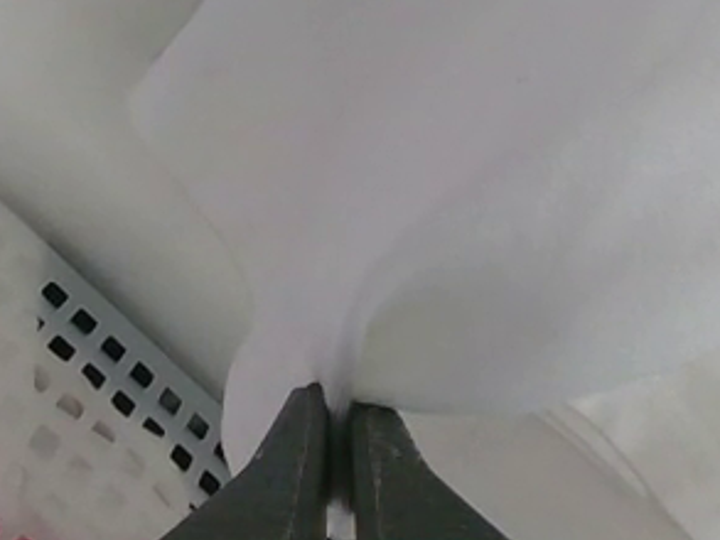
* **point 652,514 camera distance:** 254 mm.
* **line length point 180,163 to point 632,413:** 126 mm.
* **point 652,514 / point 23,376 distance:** 165 mm.
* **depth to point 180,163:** 239 mm.
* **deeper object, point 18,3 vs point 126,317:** Point 126,317.
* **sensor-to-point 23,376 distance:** 228 mm.
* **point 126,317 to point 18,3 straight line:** 88 mm.
